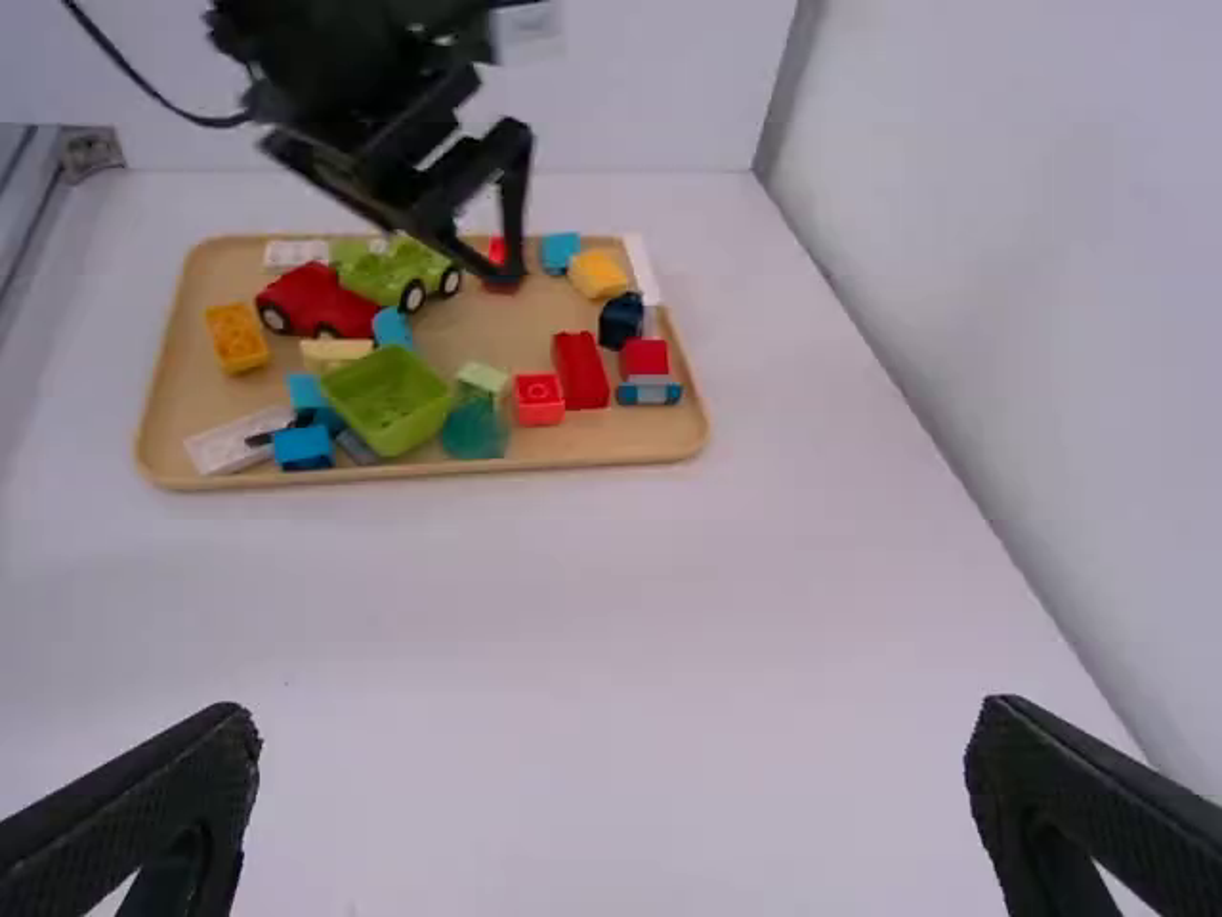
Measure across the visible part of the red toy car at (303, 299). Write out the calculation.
Physical size ≈ 7.8 cm
Edge pixels: (256, 299), (367, 299)
Size in pixels = 367 − 256 = 111 px
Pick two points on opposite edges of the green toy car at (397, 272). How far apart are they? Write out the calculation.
Physical size ≈ 9.8 cm
Edge pixels: (334, 242), (450, 297)
Size in pixels = √((450 − 334)² + (297 − 242)²) = 128 px
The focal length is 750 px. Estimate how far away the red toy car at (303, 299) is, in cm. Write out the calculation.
Depth = focal length × physical size ÷ size in pixels = 750 × 7.8 ÷ 111 = 52.7 cm
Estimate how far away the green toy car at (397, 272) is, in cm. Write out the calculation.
Depth = focal length × physical size ÷ size in pixels = 750 × 9.8 ÷ 128 = 57.4 cm
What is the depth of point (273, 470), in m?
0.472
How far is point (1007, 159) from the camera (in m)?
0.527
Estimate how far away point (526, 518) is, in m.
0.484
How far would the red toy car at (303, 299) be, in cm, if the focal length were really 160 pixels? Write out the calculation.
Depth = focal length × physical size ÷ size in pixels = 160 × 7.8 ÷ 111 = 11.2 cm
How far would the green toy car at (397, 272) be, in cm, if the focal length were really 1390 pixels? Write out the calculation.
Depth = focal length × physical size ÷ size in pixels = 1390 × 9.8 ÷ 128 = 106.4 cm
